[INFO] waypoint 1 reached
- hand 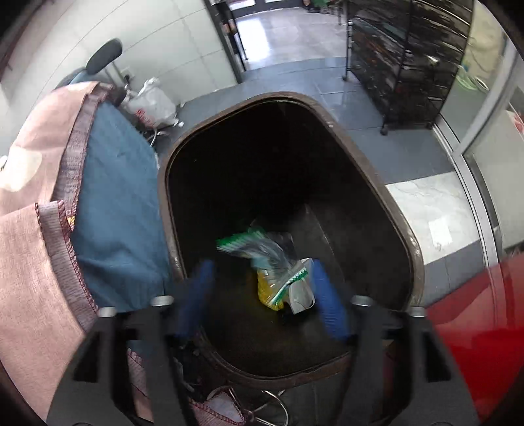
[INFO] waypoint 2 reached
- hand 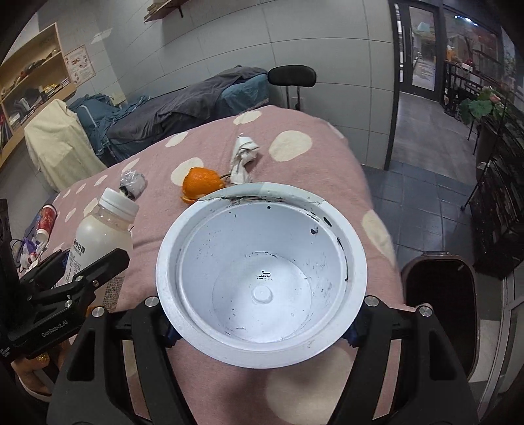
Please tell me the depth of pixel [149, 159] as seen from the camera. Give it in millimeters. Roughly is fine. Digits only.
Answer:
470
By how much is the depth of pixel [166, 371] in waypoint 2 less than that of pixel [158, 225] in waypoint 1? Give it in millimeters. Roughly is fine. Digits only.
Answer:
272
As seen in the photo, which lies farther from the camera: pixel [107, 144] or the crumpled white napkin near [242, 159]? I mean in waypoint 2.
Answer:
pixel [107, 144]
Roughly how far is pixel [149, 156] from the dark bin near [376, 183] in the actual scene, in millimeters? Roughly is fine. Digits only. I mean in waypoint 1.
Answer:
551
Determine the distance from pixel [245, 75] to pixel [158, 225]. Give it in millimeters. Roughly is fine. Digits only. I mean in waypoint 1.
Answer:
1280
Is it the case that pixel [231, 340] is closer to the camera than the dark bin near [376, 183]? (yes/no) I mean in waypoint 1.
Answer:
no
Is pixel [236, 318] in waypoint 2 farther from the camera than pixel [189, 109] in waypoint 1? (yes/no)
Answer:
no
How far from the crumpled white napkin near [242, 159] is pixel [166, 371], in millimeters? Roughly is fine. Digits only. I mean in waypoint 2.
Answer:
295
